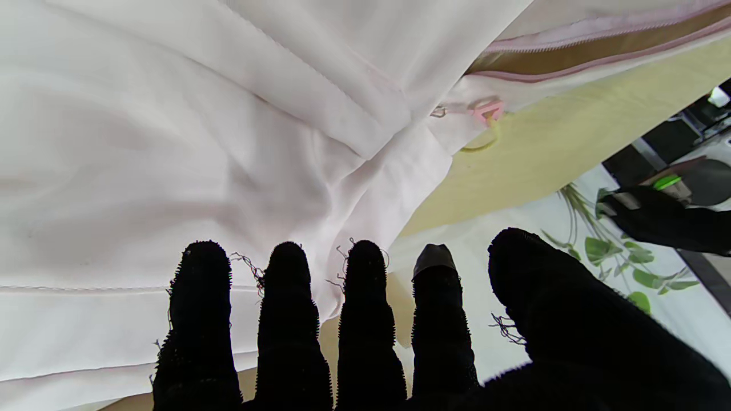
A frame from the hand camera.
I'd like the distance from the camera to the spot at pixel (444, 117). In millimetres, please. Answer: It's roughly 224 millimetres from the lens.
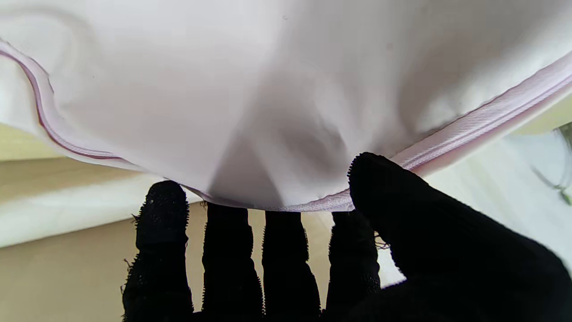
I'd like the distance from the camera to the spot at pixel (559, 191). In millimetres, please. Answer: It's roughly 592 millimetres from the lens.
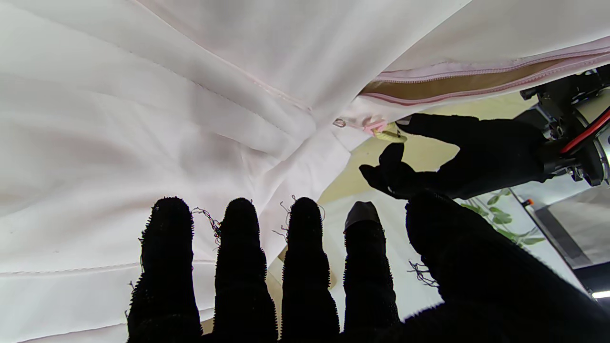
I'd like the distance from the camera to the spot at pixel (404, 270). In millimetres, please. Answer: It's roughly 622 millimetres from the lens.
